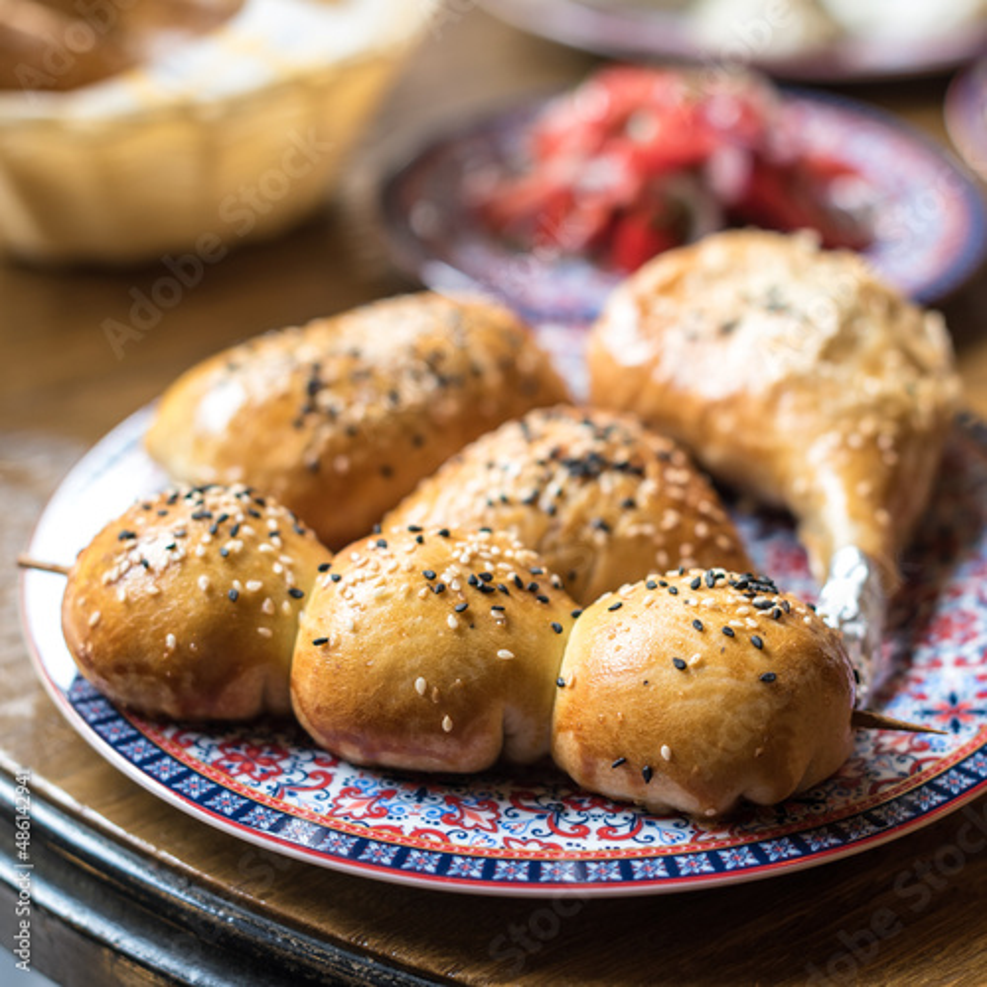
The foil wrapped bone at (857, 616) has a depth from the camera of 17.7 in.
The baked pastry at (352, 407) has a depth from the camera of 19.9 in.
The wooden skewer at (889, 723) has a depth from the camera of 16.7 in.
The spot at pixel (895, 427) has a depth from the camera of 20.1 in.
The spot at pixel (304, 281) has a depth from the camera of 26.7 in.
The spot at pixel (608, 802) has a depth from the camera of 16.5 in.
